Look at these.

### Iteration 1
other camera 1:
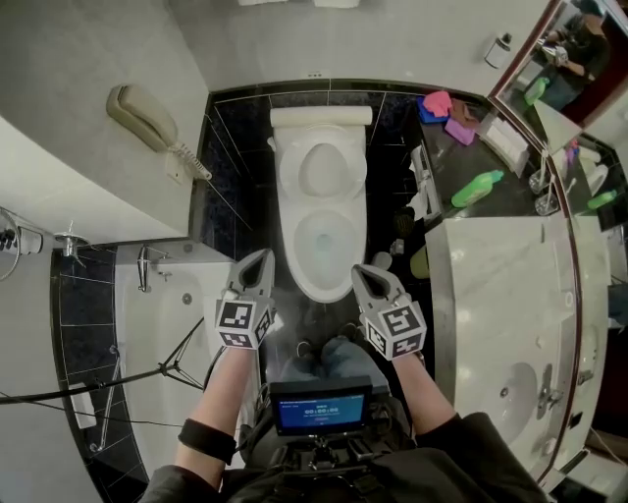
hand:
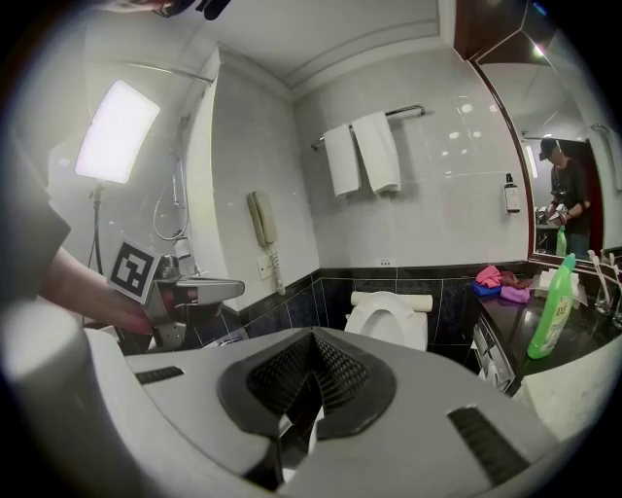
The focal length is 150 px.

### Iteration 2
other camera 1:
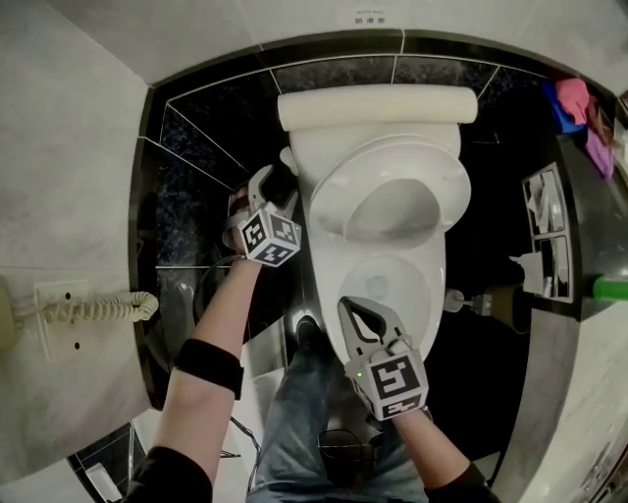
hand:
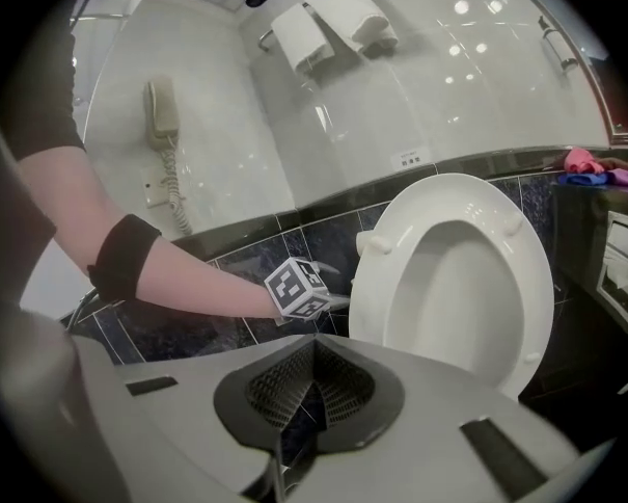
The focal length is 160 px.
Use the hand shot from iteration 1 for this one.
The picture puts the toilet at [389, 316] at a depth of 52.6 cm.
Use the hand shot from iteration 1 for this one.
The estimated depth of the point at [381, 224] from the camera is 68.0 cm.
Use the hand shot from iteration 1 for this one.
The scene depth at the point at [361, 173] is 67.7 cm.
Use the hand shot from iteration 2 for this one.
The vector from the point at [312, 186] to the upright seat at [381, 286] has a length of 40.6 cm.
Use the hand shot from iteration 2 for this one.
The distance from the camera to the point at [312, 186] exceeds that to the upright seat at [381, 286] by 27.9 cm.
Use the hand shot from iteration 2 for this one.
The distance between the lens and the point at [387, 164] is 36.3 cm.
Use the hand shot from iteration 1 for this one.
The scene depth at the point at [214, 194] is 43.0 cm.
